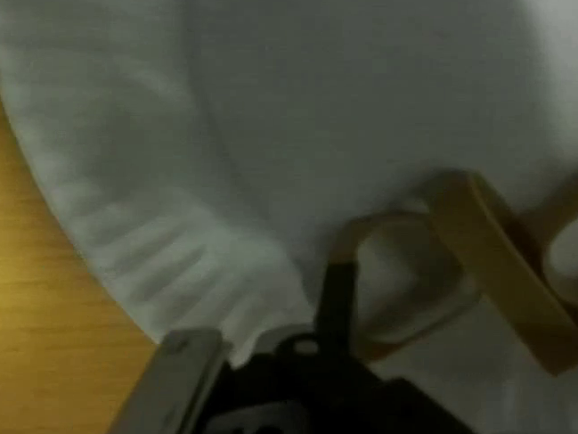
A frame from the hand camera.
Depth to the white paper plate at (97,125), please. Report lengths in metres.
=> 0.166 metres, roughly.
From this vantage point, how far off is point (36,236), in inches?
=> 8.0 inches, roughly.
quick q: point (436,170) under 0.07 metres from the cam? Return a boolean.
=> False
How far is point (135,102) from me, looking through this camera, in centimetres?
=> About 16.2 centimetres.
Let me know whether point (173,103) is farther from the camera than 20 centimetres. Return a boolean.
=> False
